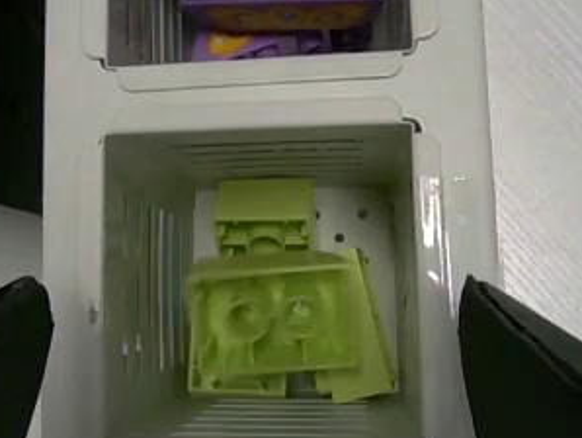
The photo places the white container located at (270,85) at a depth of 0.181 m.
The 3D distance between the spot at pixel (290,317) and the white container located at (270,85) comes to 0.079 m.
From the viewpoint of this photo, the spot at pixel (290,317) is 0.231 m away.
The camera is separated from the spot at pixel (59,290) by 0.180 m.
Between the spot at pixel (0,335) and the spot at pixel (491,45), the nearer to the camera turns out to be the spot at pixel (0,335).
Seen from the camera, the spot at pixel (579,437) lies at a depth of 0.091 m.
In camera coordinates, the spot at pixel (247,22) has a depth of 0.249 m.
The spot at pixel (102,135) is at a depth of 0.183 m.
